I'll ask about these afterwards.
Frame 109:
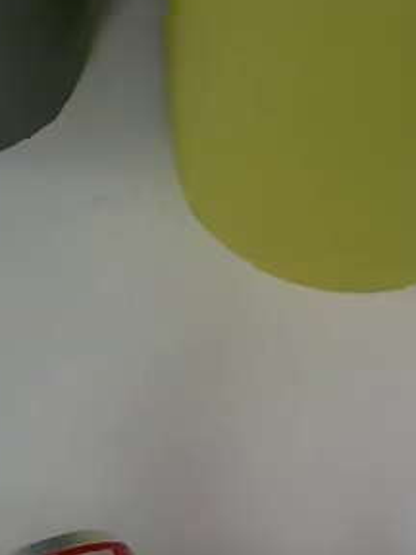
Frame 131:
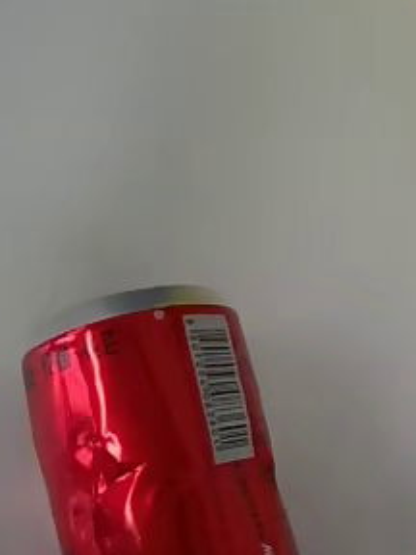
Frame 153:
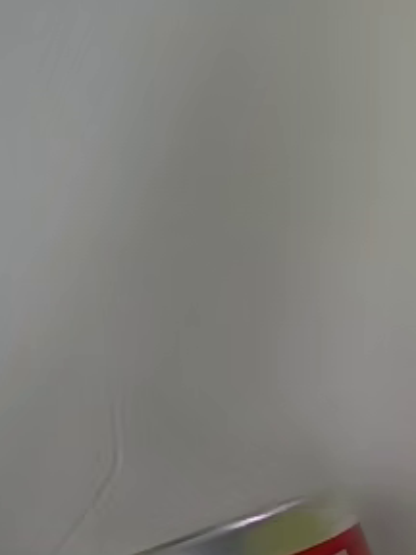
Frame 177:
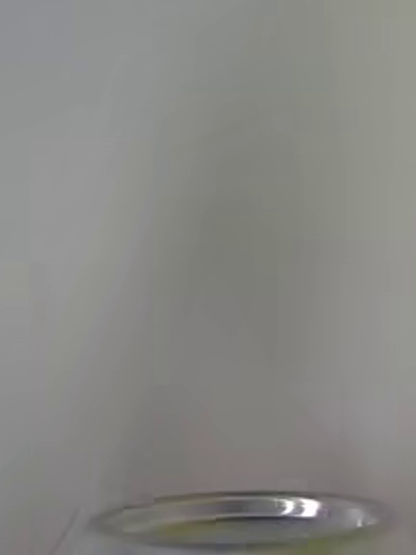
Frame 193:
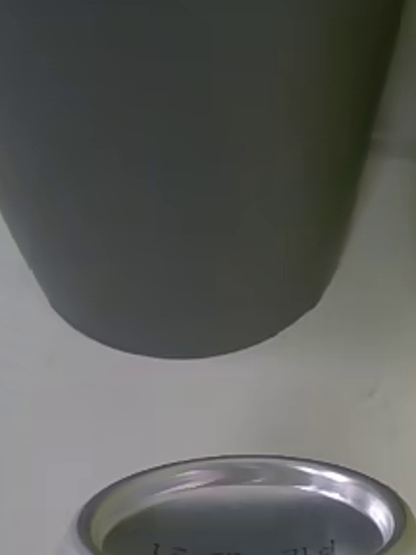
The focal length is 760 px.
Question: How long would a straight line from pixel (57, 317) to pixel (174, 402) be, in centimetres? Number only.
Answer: 7.5

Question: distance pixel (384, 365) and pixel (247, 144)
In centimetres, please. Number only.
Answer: 14.0

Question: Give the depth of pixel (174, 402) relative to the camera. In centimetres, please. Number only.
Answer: 33.1

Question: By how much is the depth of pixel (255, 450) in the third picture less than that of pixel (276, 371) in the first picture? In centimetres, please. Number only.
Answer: 14.9

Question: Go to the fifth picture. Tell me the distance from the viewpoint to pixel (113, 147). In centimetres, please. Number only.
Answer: 23.8

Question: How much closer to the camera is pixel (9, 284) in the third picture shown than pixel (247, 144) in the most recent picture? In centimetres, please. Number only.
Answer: 8.2

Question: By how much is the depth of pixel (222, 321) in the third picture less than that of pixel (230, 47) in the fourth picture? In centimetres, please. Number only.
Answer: 2.9

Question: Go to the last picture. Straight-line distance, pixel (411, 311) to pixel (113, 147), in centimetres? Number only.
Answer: 18.1

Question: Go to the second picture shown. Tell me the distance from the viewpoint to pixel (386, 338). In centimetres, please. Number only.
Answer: 22.1

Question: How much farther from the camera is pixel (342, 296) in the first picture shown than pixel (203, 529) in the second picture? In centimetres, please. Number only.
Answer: 18.8

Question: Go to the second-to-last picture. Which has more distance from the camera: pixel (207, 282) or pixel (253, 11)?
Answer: pixel (253, 11)

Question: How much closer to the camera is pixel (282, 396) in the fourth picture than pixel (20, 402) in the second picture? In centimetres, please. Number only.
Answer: 3.7

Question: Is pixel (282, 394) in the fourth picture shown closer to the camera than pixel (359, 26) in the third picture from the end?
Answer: yep

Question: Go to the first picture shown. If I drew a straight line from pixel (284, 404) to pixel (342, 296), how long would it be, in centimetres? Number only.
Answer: 6.2

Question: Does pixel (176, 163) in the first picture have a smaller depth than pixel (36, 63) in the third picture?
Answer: nope

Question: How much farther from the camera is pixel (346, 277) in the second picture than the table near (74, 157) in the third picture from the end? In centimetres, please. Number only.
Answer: 5.3

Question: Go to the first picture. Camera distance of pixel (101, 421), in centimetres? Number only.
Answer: 28.0

